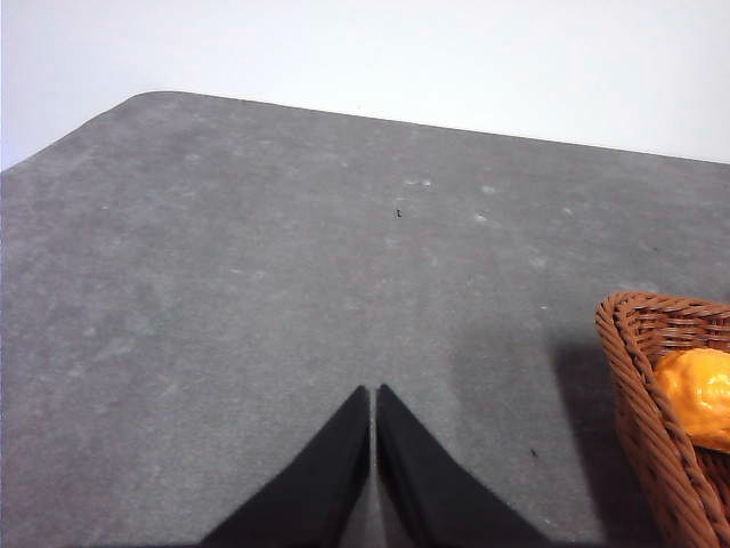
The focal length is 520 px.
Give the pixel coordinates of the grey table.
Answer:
[228,285]

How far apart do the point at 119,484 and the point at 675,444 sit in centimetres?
22.9

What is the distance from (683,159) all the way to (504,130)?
258 millimetres

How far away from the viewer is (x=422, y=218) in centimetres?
48.2

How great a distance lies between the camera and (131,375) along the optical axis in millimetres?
280

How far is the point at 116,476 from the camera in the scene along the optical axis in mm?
230

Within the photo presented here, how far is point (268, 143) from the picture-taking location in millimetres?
597

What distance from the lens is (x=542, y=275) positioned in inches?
16.61

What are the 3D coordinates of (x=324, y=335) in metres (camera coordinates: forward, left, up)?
(0.327, 0.035, -0.039)

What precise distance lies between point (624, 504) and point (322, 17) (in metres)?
0.62

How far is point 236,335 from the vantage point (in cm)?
31.7

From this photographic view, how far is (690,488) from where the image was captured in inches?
7.14

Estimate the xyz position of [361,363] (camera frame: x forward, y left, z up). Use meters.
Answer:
(0.309, 0.011, -0.054)

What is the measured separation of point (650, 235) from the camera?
510mm

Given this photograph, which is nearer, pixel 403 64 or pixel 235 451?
pixel 235 451

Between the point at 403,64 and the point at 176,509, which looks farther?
the point at 403,64

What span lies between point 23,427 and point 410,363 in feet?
0.65
